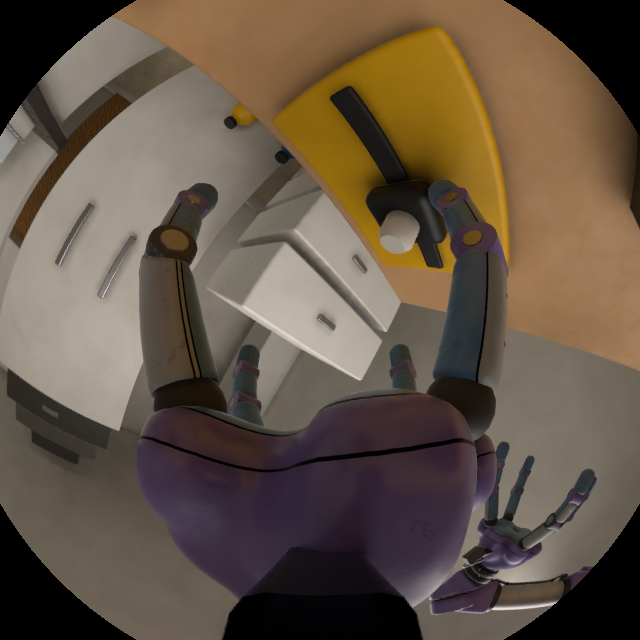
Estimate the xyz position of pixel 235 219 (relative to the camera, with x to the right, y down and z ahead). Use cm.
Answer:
(-80.7, -96.0, 187.1)

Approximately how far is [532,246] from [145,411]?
264.9 centimetres

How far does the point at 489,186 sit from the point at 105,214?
4.112ft

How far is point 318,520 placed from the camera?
0.072 ft

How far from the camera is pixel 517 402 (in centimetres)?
77.7

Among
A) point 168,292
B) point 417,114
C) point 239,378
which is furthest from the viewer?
point 239,378

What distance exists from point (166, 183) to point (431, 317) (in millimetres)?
1724

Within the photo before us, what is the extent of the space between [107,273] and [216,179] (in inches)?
27.93

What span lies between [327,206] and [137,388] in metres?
2.235

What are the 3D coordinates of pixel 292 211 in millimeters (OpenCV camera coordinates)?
(-93, -367, 687)

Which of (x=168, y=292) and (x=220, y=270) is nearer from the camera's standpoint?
(x=168, y=292)

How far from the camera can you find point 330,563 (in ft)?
0.045

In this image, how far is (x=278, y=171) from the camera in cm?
138.0

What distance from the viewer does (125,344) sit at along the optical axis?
789 millimetres

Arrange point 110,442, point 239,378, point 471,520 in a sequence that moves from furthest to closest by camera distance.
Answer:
point 110,442
point 471,520
point 239,378

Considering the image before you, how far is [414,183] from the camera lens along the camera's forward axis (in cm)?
12.6

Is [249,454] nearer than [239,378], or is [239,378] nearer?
[249,454]

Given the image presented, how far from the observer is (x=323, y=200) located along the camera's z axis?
62.8cm

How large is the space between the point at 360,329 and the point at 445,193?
80.1cm

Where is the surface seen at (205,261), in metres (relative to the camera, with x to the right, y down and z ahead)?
(-1.044, -0.534, 1.797)

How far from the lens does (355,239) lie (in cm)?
75.4

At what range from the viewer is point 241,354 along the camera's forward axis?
0.681 feet
